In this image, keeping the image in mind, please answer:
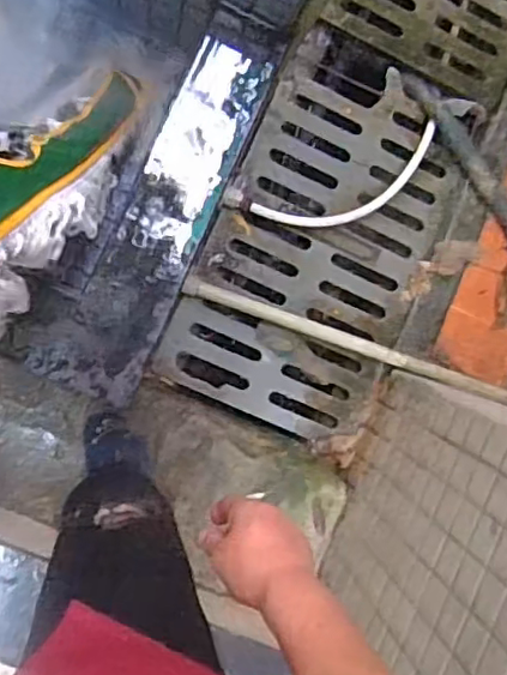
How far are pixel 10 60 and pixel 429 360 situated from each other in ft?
2.926

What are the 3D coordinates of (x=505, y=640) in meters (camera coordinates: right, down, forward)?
(0.258, 0.308, 0.788)

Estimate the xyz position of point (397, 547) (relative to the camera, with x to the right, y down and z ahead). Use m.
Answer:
(0.205, 0.296, 1.080)

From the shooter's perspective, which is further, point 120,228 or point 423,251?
point 423,251

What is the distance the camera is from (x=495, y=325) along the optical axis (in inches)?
52.44

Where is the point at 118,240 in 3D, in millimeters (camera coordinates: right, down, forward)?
(-172, -124, 911)

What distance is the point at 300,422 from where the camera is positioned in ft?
4.362

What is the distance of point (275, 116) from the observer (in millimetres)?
1240

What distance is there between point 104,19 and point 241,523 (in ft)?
2.914

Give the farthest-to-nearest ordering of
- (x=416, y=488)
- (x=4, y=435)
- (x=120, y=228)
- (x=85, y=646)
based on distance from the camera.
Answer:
(x=4, y=435) > (x=416, y=488) > (x=120, y=228) > (x=85, y=646)

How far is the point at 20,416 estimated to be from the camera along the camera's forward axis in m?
1.217

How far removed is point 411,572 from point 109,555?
42.3 centimetres

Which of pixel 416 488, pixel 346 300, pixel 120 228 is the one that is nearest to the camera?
pixel 120 228

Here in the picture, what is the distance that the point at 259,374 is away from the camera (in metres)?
1.311

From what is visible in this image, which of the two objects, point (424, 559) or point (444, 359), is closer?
point (424, 559)

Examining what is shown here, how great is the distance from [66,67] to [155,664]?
3.109ft

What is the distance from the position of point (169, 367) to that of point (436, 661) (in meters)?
0.623

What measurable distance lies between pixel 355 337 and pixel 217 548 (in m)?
0.729

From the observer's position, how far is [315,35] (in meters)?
1.268

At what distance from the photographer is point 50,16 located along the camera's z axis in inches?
45.09

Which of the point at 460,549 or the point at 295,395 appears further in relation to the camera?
the point at 295,395

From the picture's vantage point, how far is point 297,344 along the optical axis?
1.307m

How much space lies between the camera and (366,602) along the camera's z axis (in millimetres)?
1096
